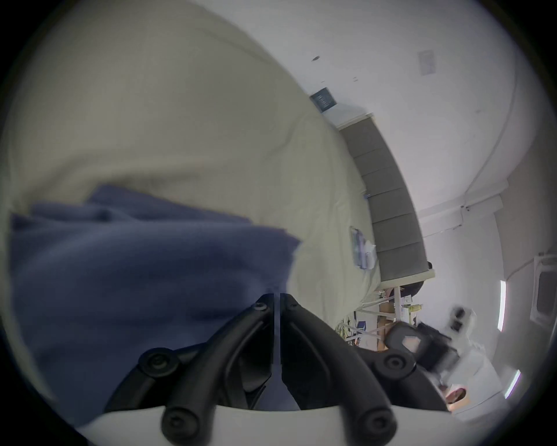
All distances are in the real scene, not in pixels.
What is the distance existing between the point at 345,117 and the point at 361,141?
0.327 metres

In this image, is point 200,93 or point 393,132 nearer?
point 200,93

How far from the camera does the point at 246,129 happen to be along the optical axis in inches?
10.29

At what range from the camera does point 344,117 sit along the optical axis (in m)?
1.094

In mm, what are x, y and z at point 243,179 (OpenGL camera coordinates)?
(-51, 63, -227)

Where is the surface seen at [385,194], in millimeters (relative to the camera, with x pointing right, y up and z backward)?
(619, 170, -823)

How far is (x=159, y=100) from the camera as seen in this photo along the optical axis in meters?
0.129

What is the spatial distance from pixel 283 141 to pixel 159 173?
316 mm

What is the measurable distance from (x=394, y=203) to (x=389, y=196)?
50 millimetres

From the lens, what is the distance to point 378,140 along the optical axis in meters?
0.898

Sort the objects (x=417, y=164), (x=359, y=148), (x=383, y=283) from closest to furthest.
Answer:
1. (x=383, y=283)
2. (x=359, y=148)
3. (x=417, y=164)

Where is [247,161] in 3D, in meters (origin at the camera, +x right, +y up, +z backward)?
(-0.049, 0.096, -0.243)

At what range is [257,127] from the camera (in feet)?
0.962

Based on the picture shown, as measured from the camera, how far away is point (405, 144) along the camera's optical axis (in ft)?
3.672

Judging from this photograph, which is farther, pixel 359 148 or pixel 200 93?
pixel 359 148

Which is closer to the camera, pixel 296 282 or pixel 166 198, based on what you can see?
pixel 166 198

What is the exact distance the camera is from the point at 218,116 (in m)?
0.211

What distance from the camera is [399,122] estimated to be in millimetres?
1065

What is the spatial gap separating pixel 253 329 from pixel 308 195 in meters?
0.359

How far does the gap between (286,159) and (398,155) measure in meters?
1.442

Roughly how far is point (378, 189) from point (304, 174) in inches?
27.14

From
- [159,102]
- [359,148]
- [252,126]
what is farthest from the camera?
[359,148]

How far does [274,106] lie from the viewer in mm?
404
